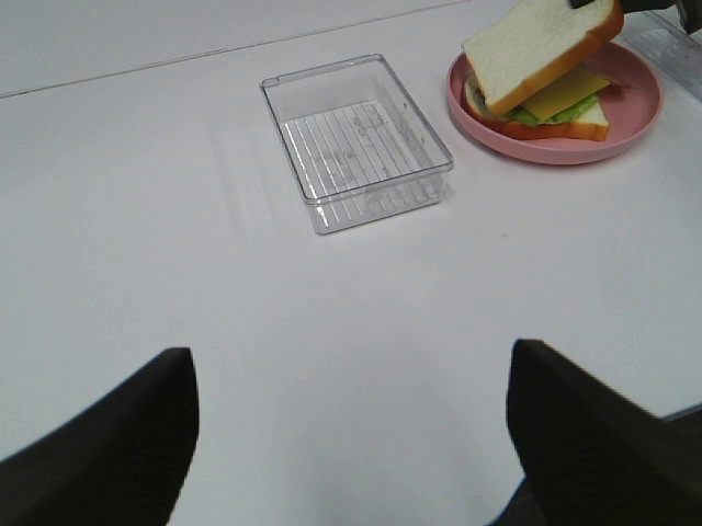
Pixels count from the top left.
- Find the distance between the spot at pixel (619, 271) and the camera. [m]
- About 0.435 metres.
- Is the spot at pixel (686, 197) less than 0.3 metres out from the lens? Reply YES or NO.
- NO
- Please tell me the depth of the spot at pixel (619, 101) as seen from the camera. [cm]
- About 56.2 centimetres from the camera.
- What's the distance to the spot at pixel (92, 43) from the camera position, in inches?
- Somewhere near 28.2 inches.
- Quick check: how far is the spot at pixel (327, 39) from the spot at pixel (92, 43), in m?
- I'd say 0.309 metres.
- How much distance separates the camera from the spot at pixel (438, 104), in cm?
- Close to 59.2 centimetres.
